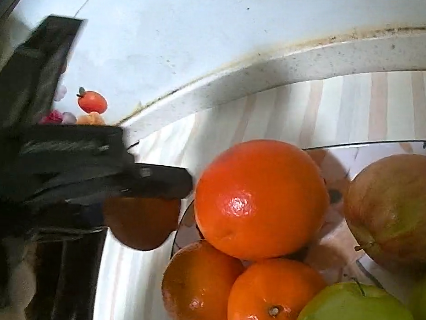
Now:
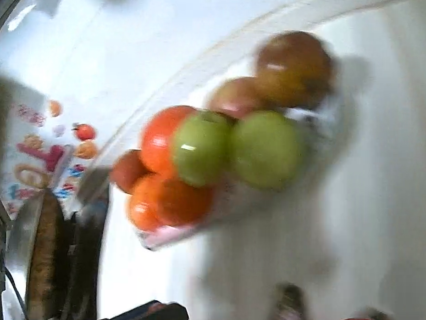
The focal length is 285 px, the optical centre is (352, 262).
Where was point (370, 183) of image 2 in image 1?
out of view
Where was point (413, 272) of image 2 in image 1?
out of view
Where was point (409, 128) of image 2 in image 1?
out of view
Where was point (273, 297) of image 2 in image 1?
out of view
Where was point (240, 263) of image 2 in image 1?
out of view
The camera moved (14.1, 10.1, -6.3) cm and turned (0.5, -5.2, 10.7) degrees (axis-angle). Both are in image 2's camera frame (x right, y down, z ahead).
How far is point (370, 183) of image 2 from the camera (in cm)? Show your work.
In image 1: out of view, so can't triangulate
Depth: about 19.9 cm
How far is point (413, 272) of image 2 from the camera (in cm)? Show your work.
In image 1: out of view, so can't triangulate
Depth: about 17.7 cm
